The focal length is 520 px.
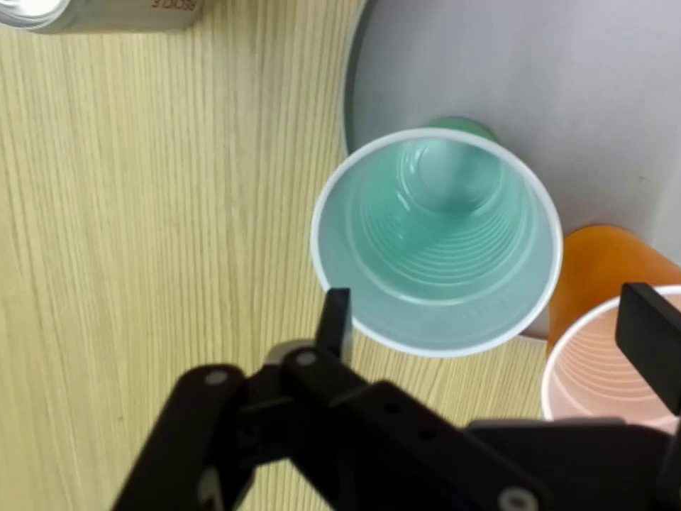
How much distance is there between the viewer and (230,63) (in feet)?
0.998

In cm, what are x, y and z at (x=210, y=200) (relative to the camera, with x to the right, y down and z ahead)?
(-8.1, -3.5, 33.6)

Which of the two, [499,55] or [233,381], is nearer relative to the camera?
[233,381]

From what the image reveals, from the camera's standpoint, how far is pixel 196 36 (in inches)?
11.93

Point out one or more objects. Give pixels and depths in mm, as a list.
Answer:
- orange cup (589, 270): 223 mm
- green cup (441, 234): 272 mm

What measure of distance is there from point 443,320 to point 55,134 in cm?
27.8

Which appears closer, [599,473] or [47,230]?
[599,473]

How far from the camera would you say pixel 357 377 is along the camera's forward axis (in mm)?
109

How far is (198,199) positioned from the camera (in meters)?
0.338

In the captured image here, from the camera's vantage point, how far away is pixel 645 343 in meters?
0.139

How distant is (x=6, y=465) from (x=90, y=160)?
0.296m

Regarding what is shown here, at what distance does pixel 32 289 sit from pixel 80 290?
38mm

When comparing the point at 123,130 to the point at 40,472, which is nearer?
the point at 123,130

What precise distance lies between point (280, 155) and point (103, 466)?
305 mm

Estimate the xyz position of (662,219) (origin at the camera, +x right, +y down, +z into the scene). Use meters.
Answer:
(0.176, -0.020, 0.271)

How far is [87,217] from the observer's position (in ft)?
1.192

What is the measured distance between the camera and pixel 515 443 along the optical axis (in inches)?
3.56

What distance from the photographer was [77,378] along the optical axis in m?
0.415
